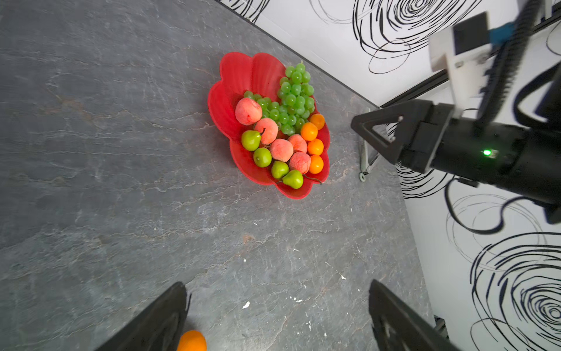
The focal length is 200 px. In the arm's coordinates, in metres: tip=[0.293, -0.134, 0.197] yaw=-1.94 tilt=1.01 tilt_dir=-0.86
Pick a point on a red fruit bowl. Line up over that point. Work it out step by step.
Red fruit bowl: at (242, 72)
Where the gripper would land: (184, 272)
Error right in the picture ≈ 0.038 m
Error up in the picture ≈ 0.291 m
Picture right, in the arm's axes = (cos(yaw), sin(yaw)) = (cos(-1.94), sin(-1.94)) = (-0.361, -0.933)
Picture up, in the arm's axes = (-sin(yaw), cos(yaw)) = (0.933, -0.361)
Move = error right × picture right + error up × picture up = 0.038 × (-0.361, -0.933) + 0.291 × (0.933, -0.361) = (0.258, -0.141) m
Target = tip + move = (0.293, -0.134) + (0.258, -0.141) = (0.551, -0.275) m
Length of the move = √(0.258² + (-0.141)²) = 0.294 m
Lined up to begin with (within 0.02 m)? 0.294 ≥ 0.02, so no
